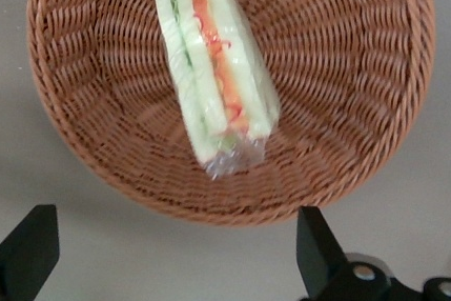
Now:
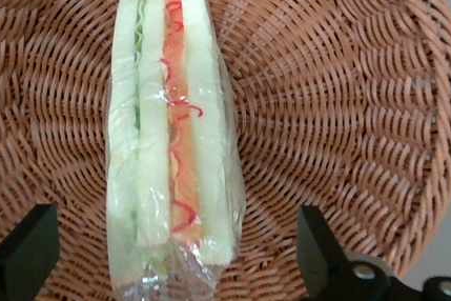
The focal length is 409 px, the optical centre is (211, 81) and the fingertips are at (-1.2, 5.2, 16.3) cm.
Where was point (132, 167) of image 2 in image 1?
[194, 91]
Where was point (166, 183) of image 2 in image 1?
[218, 95]
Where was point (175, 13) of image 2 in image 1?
out of view
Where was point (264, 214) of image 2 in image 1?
[300, 110]
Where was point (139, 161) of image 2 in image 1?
[197, 85]
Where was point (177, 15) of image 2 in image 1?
out of view
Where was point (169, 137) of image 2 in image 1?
[213, 66]
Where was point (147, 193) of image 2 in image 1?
[207, 103]
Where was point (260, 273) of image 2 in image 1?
[308, 155]
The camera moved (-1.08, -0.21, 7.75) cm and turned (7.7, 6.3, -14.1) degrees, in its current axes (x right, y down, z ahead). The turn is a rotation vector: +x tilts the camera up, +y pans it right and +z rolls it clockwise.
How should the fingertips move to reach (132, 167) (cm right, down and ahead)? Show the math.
Same point in image 1: (194, 91)
Lens distortion: small
Without the rotation = (194, 91) rotated by (-7.7, -6.3, 14.1) degrees = (140, 136)
Shift in y = 136 − 167 = -31 px
Pixels from centre = 136 − 81 = 55 px
Depth = (focal length × move down − pixels from centre × move ahead) ÷ shift = (409 × (-0.21) − 55 × 7.75) ÷ (-31) = (-85.89 − 426.25) ÷ (-31) = -512.14 ÷ (-31) = 16.5 cm
Right of the camera = (x − centre x) × depth ÷ focal length = (132 − 211) × 16.5 ÷ 409 = -3.2 cm
Down from the camera = (y − centre y) × depth ÷ focal length = (167 − 81) × 16.5 ÷ 409 = 3.5 cm
From the fingertips = (right, down, depth) − fingertips = (-3.2, 3.5, 16.5) − (-1.2, 5.2, 16.3) = (-2.0, -1.7, 0.2) cm
Between the fingers? maybe
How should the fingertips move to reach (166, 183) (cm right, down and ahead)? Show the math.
Same point in image 1: (218, 95)
Lens distortion: small
Without the rotation = (218, 95) rotated by (-7.7, -6.3, 14.1) degrees = (163, 146)
Shift in y = 146 − 183 = -37 px
Pixels from centre = 146 − 81 = 65 px
Depth = (focal length × move down − pixels from centre × move ahead) ÷ shift = (409 × (-0.21) − 65 × 7.75) ÷ (-37) = (-85.89 − 503.75) ÷ (-37) = -589.64 ÷ (-37) = 15.9 cm
Right of the camera = (x − centre x) × depth ÷ focal length = (166 − 211) × 15.9 ÷ 409 = -1.7 cm
Down from the camera = (y − centre y) × depth ÷ focal length = (183 − 81) × 15.9 ÷ 409 = 4.0 cm
From the fingertips = (right, down, depth) − fingertips = (-1.7, 4.0, 15.9) − (-1.2, 5.2, 16.3) = (-0.5, -1.2, -0.4) cm
Between the fingers? maybe
